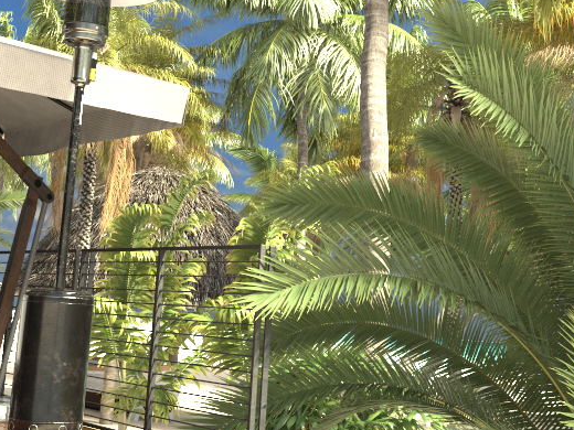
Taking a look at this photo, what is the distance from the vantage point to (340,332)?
6.35 metres

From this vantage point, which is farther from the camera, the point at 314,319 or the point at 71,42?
the point at 314,319

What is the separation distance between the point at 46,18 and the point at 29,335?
38095 millimetres

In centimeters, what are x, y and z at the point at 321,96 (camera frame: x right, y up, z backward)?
(113, 387, -3168)

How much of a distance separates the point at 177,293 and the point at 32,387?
11.3 m

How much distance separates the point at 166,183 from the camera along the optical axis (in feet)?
81.6

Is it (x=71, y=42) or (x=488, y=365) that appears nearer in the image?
(x=71, y=42)

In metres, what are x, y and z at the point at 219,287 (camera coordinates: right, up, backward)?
(-1.56, -1.64, -22.68)

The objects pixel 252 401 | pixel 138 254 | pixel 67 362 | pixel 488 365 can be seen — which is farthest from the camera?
pixel 138 254

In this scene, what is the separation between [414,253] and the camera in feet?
16.1

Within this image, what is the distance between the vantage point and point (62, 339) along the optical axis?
412 centimetres

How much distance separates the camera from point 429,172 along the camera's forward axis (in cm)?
2118

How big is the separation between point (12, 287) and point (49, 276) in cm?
1759

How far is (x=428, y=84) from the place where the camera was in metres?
20.6

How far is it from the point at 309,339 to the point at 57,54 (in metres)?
2.53

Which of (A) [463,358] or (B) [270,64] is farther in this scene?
(B) [270,64]

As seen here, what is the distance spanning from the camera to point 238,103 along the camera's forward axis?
31.8 m

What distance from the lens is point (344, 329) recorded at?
6370mm

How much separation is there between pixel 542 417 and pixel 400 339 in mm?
943

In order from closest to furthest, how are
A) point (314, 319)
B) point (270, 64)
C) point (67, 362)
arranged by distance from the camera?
point (67, 362)
point (314, 319)
point (270, 64)

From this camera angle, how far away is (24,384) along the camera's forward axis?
13.5ft

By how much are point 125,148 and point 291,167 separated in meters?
19.2

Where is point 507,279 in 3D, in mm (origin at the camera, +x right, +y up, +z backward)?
(1282, -371, -5786)
